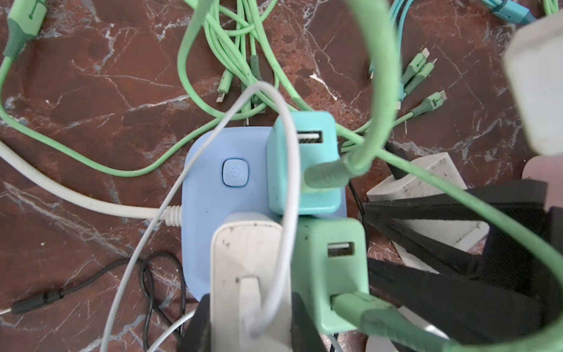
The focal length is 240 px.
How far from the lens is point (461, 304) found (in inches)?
3.62

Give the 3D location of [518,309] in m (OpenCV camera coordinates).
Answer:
(0.072, 0.038, 0.085)

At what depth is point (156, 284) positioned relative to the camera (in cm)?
15.0

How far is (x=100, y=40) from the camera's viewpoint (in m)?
0.15

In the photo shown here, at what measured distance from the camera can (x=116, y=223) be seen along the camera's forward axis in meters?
0.15

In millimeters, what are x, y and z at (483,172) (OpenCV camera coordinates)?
(165, -4, 223)

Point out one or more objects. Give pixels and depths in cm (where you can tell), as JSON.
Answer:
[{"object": "teal plug", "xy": [303, 167]}, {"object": "green plug", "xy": [326, 272], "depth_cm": 9.8}, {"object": "white plug", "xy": [247, 272], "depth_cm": 7.6}, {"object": "thick white cord", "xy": [20, 162]}]

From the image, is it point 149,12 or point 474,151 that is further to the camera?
point 474,151

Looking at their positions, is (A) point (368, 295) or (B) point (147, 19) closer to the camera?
(A) point (368, 295)

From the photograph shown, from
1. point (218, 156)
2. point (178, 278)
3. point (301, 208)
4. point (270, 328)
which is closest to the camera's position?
point (270, 328)

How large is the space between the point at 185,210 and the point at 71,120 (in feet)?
0.33

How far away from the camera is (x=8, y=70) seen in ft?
0.43

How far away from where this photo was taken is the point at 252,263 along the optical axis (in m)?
0.08

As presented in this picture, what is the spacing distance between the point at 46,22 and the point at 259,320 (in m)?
0.22

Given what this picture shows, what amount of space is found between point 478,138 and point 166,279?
0.27 m

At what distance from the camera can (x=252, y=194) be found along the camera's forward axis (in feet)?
0.43

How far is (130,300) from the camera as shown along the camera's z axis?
146 mm

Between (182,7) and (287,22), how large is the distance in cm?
7.9
